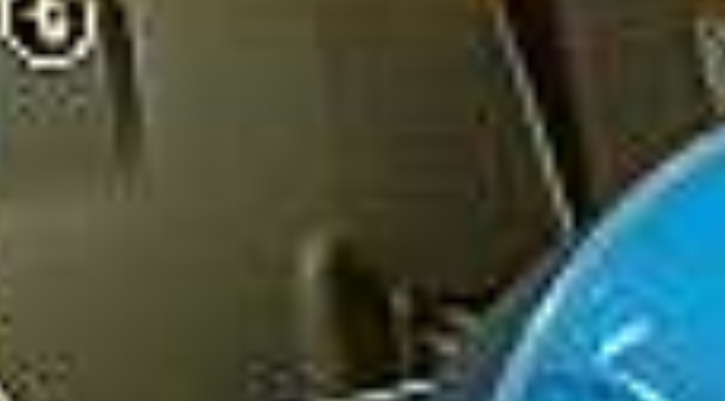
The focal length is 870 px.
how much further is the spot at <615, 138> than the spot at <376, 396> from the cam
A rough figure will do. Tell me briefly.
The depth of the spot at <615, 138> exceeds that of the spot at <376, 396> by 19 centimetres.
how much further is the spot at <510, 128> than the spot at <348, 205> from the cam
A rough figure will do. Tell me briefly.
The depth of the spot at <510, 128> exceeds that of the spot at <348, 205> by 13 centimetres.
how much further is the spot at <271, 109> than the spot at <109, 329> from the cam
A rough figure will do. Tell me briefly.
The depth of the spot at <271, 109> exceeds that of the spot at <109, 329> by 8 centimetres.
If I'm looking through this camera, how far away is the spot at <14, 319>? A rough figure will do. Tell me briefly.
The depth of the spot at <14, 319> is 42 centimetres.
